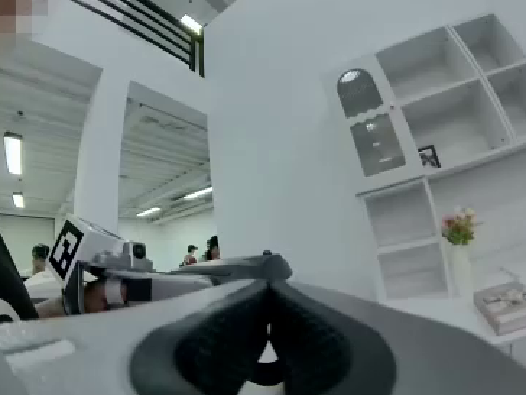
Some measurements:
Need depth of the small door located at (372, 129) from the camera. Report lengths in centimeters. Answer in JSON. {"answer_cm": 91.0}
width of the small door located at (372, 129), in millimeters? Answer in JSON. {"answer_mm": 278}
